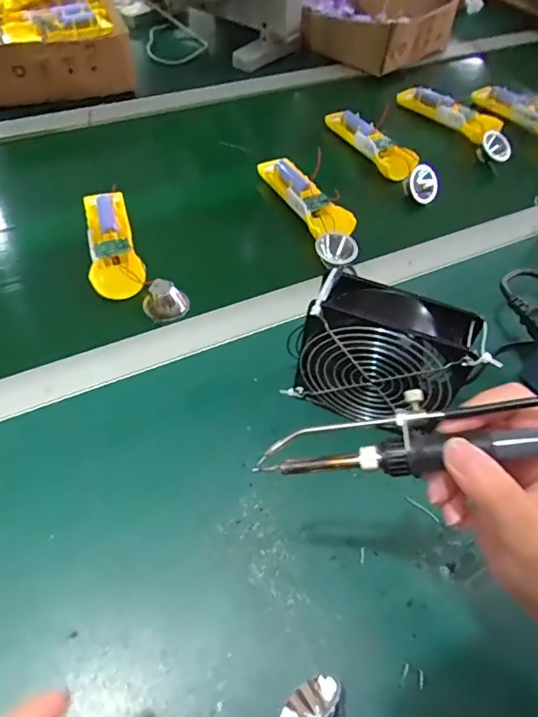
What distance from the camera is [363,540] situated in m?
0.37

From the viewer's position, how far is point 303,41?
830mm

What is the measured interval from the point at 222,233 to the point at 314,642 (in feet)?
3.25

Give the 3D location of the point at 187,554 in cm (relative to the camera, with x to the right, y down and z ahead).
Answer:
(-5.8, 14.1, 36.1)

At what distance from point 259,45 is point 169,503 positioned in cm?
76.1

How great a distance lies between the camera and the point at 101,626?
1.083 feet

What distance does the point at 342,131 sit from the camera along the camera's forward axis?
0.70 m

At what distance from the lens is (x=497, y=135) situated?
0.68 m

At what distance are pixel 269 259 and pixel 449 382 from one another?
0.82 metres

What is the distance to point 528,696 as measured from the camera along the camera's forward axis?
0.32m

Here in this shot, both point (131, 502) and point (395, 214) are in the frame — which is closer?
point (131, 502)

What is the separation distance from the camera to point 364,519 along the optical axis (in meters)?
0.38

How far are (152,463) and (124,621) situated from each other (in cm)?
11.2

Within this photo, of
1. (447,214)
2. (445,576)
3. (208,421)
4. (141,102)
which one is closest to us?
(445,576)

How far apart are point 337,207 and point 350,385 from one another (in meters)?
0.26

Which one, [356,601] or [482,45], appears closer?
[356,601]

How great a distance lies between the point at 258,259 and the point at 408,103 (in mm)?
483

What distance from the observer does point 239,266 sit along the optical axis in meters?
1.22

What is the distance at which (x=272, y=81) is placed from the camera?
75.6 centimetres

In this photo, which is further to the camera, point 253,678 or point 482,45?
point 482,45

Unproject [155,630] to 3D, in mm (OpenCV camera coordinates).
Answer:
(-75, 179, 330)

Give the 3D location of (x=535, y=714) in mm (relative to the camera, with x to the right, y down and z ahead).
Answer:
(166, 222, 310)

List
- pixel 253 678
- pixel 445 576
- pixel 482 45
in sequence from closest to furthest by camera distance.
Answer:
1. pixel 253 678
2. pixel 445 576
3. pixel 482 45
